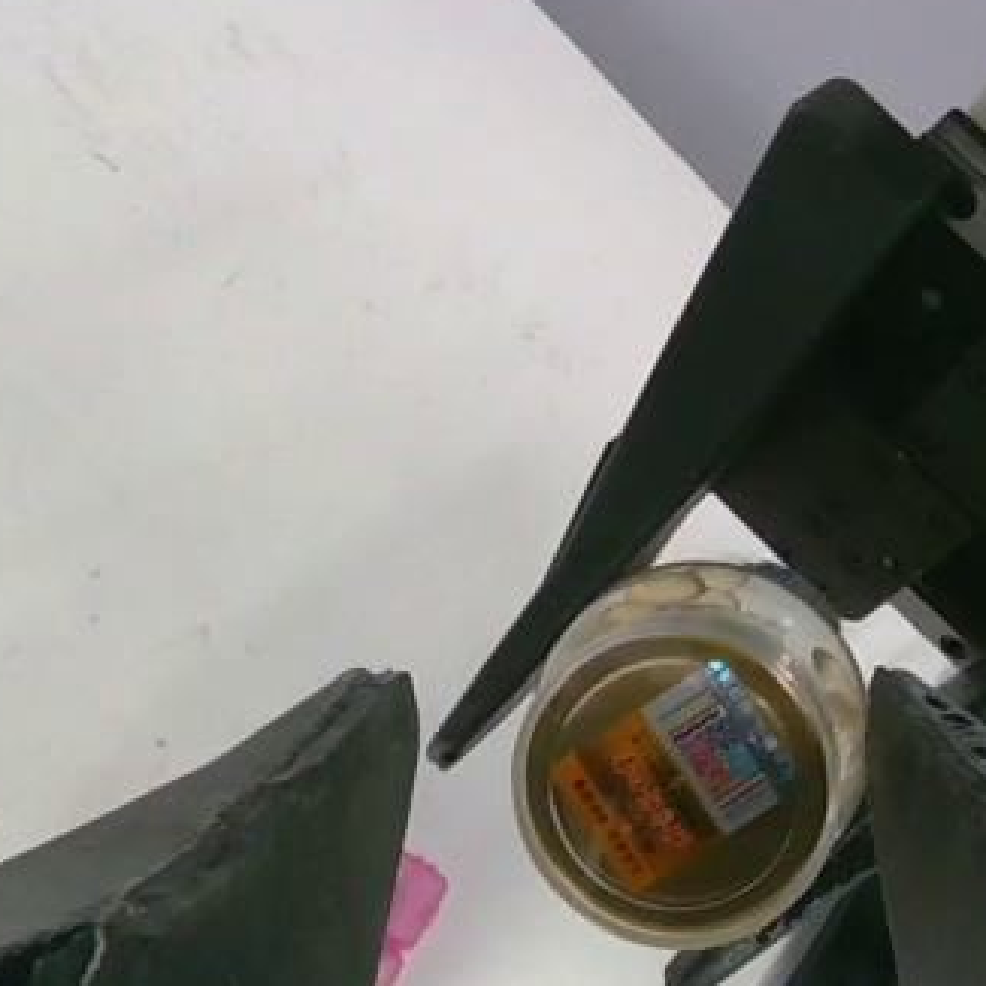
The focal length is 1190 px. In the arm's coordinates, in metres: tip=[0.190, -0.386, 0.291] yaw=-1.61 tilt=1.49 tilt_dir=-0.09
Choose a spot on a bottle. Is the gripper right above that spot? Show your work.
Bottle: pixel (688, 763)
Where the gripper would land: (634, 693)
Gap right in the picture ≈ 0.004 m
Gap up in the picture ≈ -0.010 m
Picture right, in the arm's axes = (cos(yaw), sin(yaw)) = (cos(-1.61), sin(-1.61)) = (-0.039, -0.999)
Picture up, in the arm's axes = (-sin(yaw), cos(yaw)) = (0.999, -0.039)
Move = gap right × picture right + gap up × picture up = 0.004 × (-0.039, -0.999) + (-0.010) × (0.999, -0.039) = (-0.010, -0.004) m
New position = tip + move = (0.190, -0.386) + (-0.010, -0.004) = (0.180, -0.390) m
Distance to move = √((-0.010)² + (-0.004)²) = 0.011 m
Lined up (within 0.02 m)? 0.011 < 0.02, so yes
